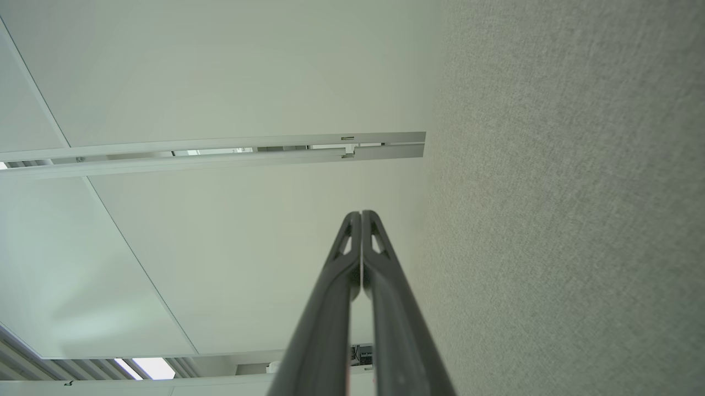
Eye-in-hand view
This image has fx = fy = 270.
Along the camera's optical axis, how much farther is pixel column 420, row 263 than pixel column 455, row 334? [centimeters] The front-to-back separation from pixel column 455, row 334 back to pixel column 420, row 263 is 14.4 centimetres.
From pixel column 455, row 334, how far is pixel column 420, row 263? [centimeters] The distance separating pixel column 455, row 334 and pixel column 420, row 263 is roughly 15.3 centimetres.
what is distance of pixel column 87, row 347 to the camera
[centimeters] From the look of it, pixel column 87, row 347 is 114.8 centimetres from the camera.
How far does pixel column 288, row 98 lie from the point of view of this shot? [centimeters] Pixel column 288, row 98 lies at roughly 67.5 centimetres from the camera.
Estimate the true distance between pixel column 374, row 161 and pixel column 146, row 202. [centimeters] A string stretched from pixel column 374, row 161 to pixel column 146, row 202 would measure 69.1 centimetres.
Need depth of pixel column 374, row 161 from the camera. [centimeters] From the look of it, pixel column 374, row 161 is 78.0 centimetres from the camera.
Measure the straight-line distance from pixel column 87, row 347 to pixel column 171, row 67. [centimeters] Between pixel column 87, row 347 and pixel column 171, row 67, the distance is 133.7 centimetres.
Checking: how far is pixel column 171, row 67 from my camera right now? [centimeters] In camera coordinates, pixel column 171, row 67 has a depth of 62.1 centimetres.
